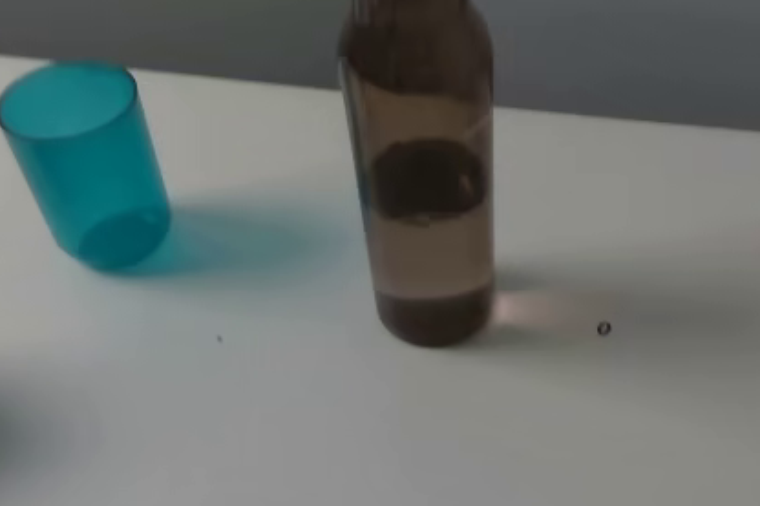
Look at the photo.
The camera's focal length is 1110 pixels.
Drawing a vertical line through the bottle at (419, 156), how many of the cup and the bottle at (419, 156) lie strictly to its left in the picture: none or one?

one

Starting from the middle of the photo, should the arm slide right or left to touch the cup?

left

